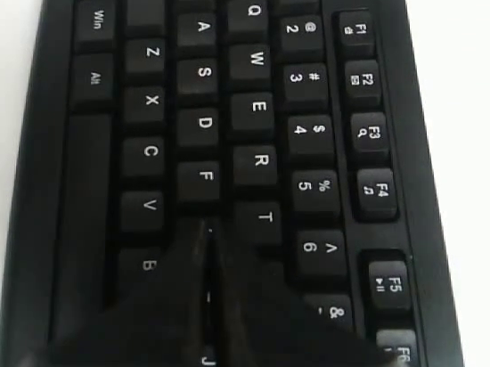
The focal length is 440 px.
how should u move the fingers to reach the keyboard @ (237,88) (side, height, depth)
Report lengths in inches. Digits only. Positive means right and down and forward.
+0.4, -1.6, +2.1
